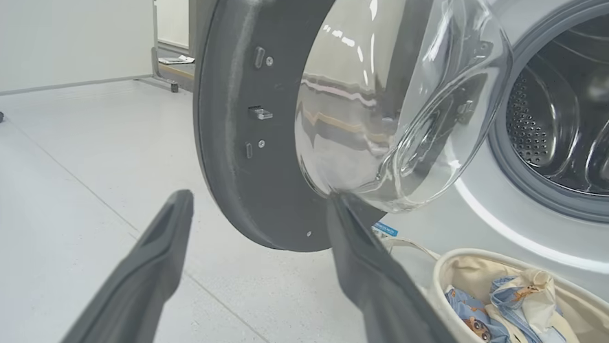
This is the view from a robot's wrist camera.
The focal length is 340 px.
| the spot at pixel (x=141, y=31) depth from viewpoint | 173 centimeters |
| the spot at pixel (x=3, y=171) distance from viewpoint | 102 centimeters |
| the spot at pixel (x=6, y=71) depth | 134 centimeters |
